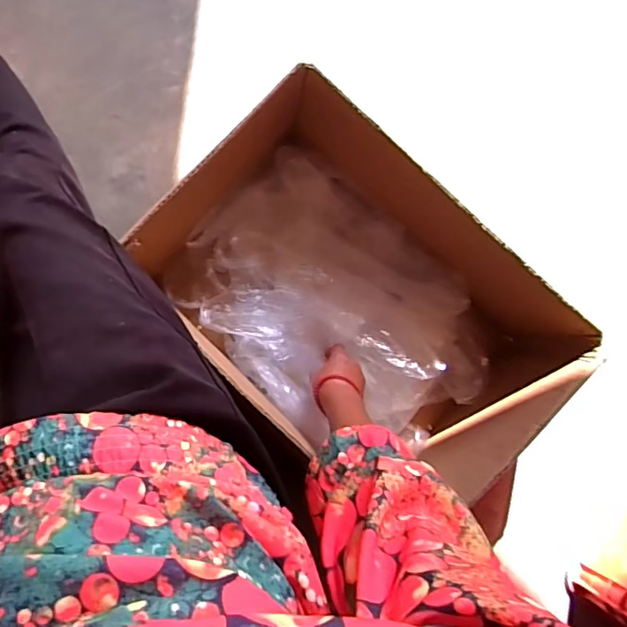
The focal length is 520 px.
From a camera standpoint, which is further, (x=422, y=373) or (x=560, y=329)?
(x=422, y=373)

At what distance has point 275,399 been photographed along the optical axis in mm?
676

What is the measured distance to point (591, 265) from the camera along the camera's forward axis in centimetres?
106.0

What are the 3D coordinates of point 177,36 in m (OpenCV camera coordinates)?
(-0.217, -0.432, 0.796)

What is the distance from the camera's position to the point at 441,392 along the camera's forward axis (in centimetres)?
77.1

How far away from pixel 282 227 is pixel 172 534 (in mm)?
545

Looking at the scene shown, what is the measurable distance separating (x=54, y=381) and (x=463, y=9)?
1174 millimetres

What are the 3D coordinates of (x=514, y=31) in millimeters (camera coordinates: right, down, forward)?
(397, -574, 1126)

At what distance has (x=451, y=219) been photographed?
0.716m

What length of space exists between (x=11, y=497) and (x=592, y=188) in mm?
1082

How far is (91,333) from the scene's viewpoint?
0.406m

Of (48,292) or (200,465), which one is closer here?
(200,465)

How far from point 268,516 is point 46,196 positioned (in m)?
0.354

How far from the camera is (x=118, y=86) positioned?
2.538 ft

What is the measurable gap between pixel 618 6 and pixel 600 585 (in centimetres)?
93.5

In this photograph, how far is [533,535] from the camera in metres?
1.034

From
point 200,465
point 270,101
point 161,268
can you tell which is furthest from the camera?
point 161,268

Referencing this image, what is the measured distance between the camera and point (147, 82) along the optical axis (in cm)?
78.3

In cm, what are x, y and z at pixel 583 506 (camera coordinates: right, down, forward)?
(45.3, 33.1, 96.7)

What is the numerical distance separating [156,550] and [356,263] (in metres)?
0.551

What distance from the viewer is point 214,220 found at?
0.708 meters

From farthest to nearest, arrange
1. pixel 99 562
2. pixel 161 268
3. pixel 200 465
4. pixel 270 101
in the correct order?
pixel 161 268, pixel 270 101, pixel 200 465, pixel 99 562

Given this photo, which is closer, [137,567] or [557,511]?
[137,567]
